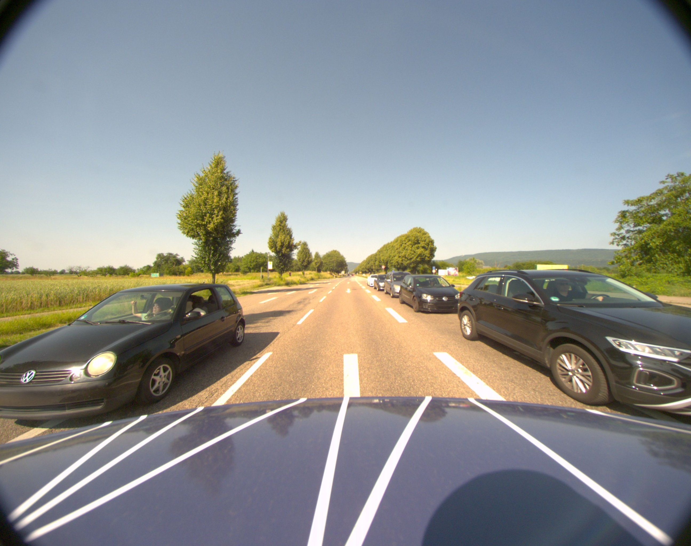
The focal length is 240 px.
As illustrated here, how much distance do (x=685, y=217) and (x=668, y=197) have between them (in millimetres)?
2284

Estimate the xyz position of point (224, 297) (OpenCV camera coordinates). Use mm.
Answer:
(-2613, 462, 5179)

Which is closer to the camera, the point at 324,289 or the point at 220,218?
the point at 220,218

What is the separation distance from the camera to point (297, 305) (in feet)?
43.1

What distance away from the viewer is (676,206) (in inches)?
790

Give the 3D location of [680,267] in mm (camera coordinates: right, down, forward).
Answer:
(27490, -704, 19996)

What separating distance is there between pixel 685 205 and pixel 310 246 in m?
53.9

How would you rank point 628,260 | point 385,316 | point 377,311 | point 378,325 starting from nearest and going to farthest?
point 378,325, point 385,316, point 377,311, point 628,260

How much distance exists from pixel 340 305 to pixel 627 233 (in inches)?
1262

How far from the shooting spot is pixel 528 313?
11.3ft

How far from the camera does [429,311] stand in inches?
339

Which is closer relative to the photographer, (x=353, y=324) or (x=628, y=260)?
(x=353, y=324)

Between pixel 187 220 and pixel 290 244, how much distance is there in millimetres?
21242

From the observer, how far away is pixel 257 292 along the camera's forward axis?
2408cm

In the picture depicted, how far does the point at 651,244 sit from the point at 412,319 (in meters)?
26.5

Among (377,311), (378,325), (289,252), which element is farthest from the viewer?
(289,252)

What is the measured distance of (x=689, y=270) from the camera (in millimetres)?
19025

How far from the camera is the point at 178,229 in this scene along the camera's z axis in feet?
59.8

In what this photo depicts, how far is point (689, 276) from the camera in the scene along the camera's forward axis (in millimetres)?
19460

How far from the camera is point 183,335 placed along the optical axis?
3570 millimetres

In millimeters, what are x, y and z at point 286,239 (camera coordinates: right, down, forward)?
(-9112, -5498, 36849)

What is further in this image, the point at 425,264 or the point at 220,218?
the point at 425,264

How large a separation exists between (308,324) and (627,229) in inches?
1365
